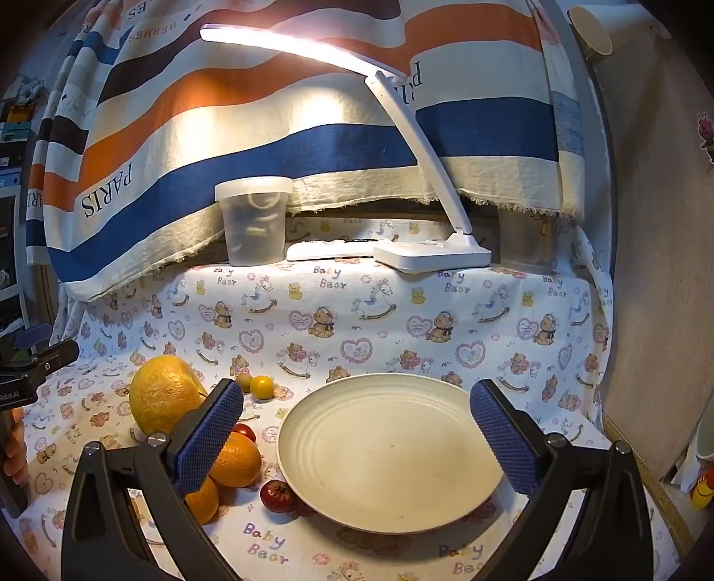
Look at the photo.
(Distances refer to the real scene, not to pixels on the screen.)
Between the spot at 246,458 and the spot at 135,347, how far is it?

14in

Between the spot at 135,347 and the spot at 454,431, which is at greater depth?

the spot at 135,347

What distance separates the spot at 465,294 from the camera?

11in

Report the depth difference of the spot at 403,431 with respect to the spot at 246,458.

3in

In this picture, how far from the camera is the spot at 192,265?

13in

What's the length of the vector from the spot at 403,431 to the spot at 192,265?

13in

